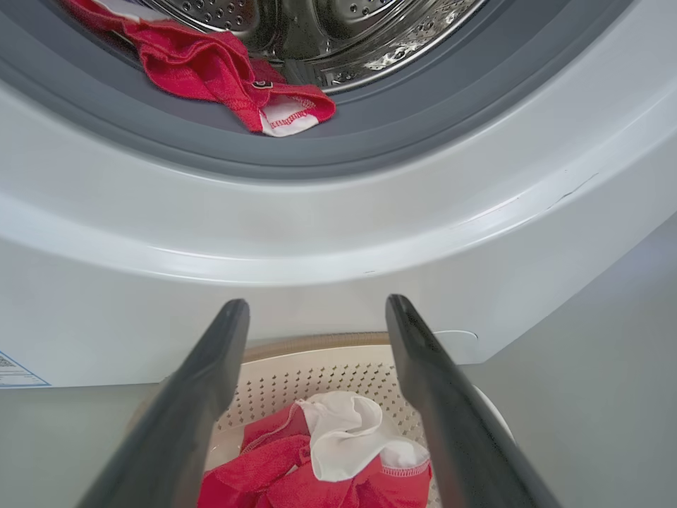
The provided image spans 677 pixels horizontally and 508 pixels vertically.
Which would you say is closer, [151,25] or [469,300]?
[151,25]

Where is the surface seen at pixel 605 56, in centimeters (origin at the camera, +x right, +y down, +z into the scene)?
(12.3, -9.1, 15.5)

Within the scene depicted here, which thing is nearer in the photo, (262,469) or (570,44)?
(570,44)

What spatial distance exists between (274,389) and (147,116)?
0.256 m

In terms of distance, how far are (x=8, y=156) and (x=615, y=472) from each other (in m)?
0.612

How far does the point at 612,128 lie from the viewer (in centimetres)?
18.4

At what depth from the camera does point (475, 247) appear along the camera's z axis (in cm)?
23.1

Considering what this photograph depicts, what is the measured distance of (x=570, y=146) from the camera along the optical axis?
0.193 m

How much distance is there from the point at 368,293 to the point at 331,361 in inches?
3.78

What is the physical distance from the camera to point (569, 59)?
0.154 m

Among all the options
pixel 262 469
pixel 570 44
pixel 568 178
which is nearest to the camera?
pixel 570 44

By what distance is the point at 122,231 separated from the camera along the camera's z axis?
0.188 metres

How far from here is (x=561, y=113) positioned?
0.581 feet

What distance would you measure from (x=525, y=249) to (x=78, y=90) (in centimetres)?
26.8

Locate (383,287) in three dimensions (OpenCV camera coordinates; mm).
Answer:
(32, 25, 254)

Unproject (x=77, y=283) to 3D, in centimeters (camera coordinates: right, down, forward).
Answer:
(-15.3, 1.8, 19.4)

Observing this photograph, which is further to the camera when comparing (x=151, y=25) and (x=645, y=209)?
(x=645, y=209)

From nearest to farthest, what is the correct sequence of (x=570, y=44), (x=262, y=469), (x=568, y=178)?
(x=570, y=44) → (x=568, y=178) → (x=262, y=469)

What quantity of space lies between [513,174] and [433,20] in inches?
3.93

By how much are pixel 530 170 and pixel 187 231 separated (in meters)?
0.205

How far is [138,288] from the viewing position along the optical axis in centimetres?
20.8

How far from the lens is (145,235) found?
193 millimetres

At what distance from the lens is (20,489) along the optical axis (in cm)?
29.1
